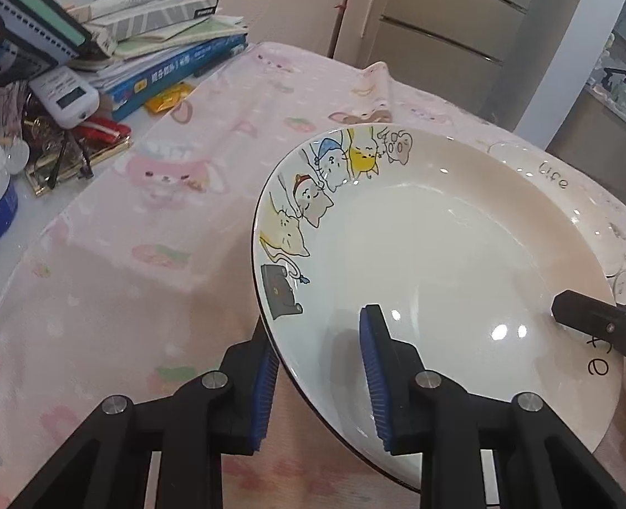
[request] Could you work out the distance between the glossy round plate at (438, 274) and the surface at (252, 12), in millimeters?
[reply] 1691
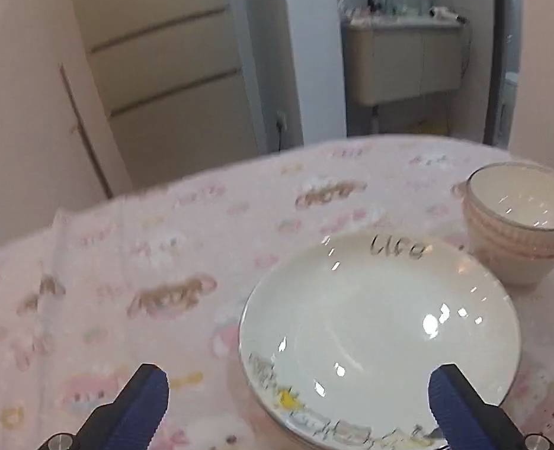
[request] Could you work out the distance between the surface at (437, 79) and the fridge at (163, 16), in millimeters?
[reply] 1442
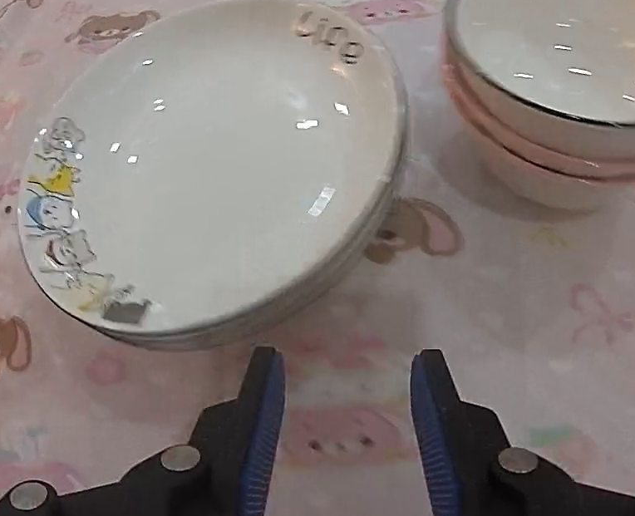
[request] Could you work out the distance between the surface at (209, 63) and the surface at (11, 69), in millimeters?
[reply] 241
